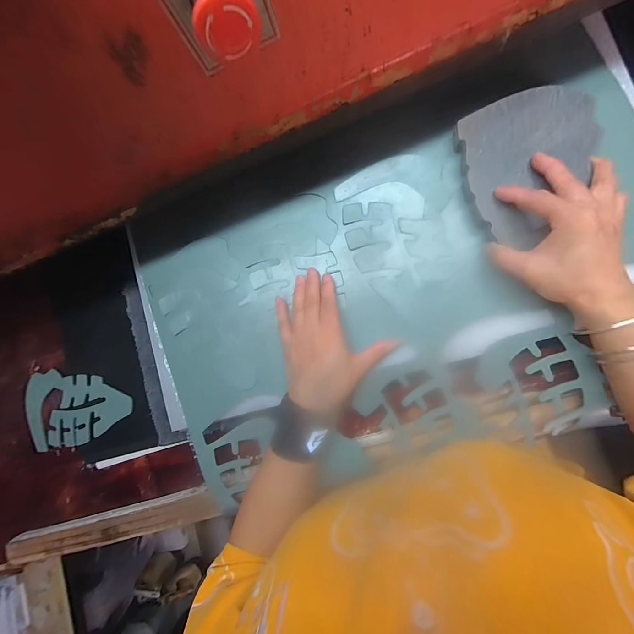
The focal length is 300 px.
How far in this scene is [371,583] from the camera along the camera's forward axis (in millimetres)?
183

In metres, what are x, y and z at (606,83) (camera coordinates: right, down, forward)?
(0.297, -0.240, 0.306)

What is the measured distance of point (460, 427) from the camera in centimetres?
31.4

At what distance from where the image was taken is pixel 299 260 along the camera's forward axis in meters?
0.352

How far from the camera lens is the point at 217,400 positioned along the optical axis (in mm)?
363

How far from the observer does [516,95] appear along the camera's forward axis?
297 millimetres

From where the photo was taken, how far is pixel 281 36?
21.3cm

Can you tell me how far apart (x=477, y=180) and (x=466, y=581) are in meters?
0.320

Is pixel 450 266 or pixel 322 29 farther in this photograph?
pixel 450 266

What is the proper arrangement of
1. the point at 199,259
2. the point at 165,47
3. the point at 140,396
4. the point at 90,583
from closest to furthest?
the point at 165,47 → the point at 199,259 → the point at 140,396 → the point at 90,583

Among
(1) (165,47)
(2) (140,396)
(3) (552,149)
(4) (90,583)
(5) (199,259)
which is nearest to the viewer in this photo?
(1) (165,47)

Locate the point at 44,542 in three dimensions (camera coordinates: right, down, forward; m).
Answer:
(-0.386, 0.318, 0.423)

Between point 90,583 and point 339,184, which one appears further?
point 90,583

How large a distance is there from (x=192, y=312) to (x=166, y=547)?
111.3cm

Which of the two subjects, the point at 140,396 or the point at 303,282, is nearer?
the point at 303,282

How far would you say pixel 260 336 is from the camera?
360 millimetres

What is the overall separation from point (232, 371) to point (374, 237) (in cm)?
22.8

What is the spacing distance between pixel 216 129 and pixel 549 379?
1.312ft

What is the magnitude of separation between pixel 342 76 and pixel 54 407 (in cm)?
58.4

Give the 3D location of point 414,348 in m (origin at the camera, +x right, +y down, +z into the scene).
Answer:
(0.106, 0.034, 0.324)

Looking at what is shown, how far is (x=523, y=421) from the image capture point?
1.024 feet

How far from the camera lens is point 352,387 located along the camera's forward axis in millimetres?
304

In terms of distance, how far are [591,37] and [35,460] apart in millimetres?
879
